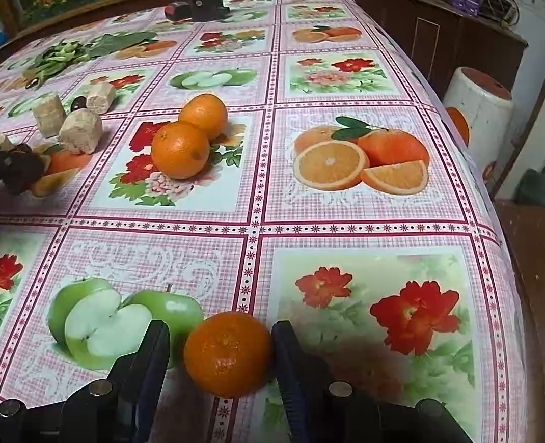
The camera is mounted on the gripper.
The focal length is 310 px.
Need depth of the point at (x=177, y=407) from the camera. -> 10.5 cm
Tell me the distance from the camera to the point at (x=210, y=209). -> 17.3 cm
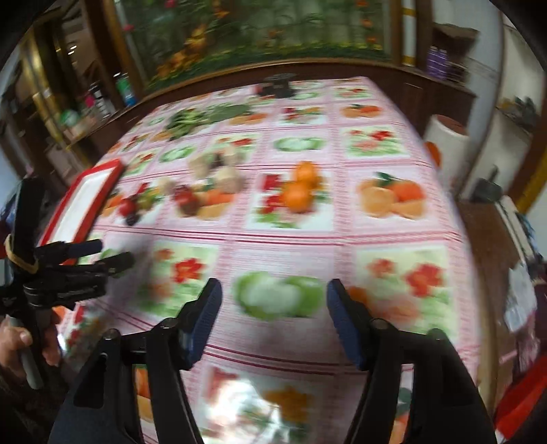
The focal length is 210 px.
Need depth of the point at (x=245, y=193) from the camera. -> 26.9 cm
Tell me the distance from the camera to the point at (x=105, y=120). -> 112.6 cm
